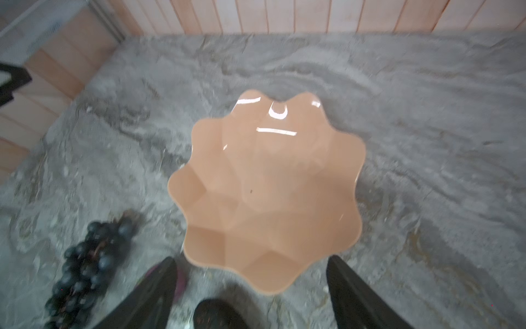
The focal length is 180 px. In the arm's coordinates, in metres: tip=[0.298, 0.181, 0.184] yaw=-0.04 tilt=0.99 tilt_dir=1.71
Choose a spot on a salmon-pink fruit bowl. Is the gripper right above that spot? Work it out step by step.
Salmon-pink fruit bowl: pixel (270, 185)
Spot straight below the gripper: (276, 266)
Error right in the picture ≈ -0.007 m
Error up in the picture ≈ 0.104 m
Picture right, in the arm's axes = (cos(yaw), sin(yaw)) = (cos(-0.04), sin(-0.04)) = (0.999, -0.040)
Picture up, in the arm's axes = (-sin(yaw), cos(yaw)) = (0.040, 0.999)
Move = error right × picture right + error up × picture up = -0.007 × (0.999, -0.040) + 0.104 × (0.040, 0.999) = (-0.003, 0.104) m
New position = tip + move = (0.298, 0.181) + (-0.003, 0.104) = (0.295, 0.285) m
Distance to move = √((-0.003)² + 0.104²) = 0.104 m
Lined up (within 0.02 m)? 0.104 ≥ 0.02, so no
